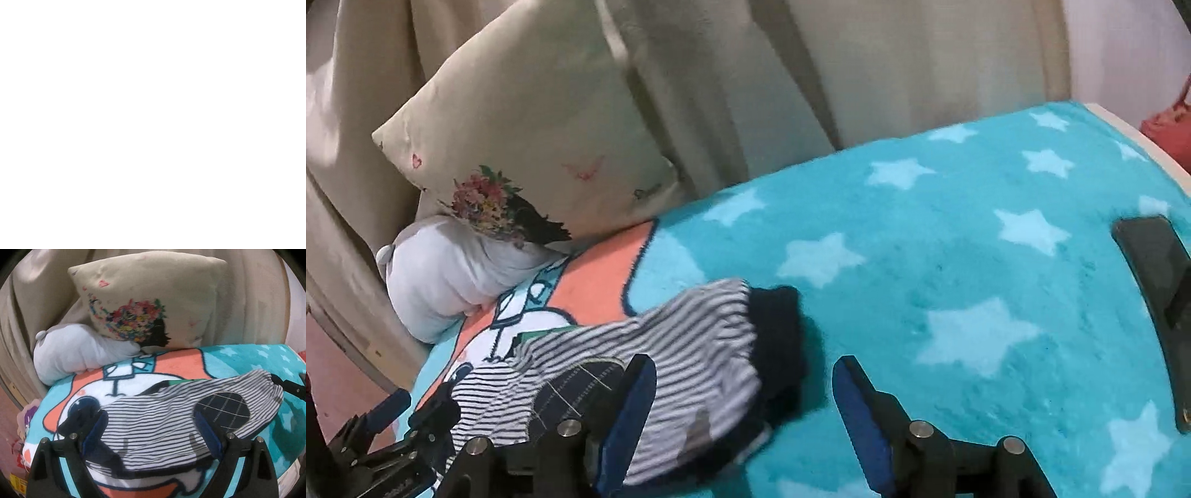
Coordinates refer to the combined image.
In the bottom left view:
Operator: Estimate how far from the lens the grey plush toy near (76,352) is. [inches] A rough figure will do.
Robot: 11 in
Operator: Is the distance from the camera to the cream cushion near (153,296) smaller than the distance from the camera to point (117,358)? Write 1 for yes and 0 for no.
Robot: 1
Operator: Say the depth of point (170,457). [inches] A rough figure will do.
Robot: 5 in
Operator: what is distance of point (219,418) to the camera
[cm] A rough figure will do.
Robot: 16 cm
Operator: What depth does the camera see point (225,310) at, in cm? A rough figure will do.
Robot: 27 cm
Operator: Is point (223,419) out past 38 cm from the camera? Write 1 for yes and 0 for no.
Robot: 0
